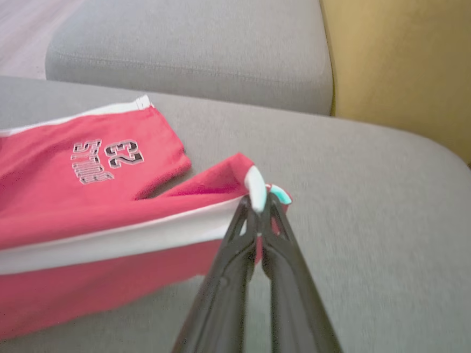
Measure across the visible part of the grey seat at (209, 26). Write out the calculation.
Physical size ≈ 53.3 cm
Opposite edges: (78, 9), (325, 41)
Size in pixels = √((325 − 78)² + (41 − 9)²) = 249 px
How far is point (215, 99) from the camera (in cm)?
49.2
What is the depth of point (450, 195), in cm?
33.5
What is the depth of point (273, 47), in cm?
53.2
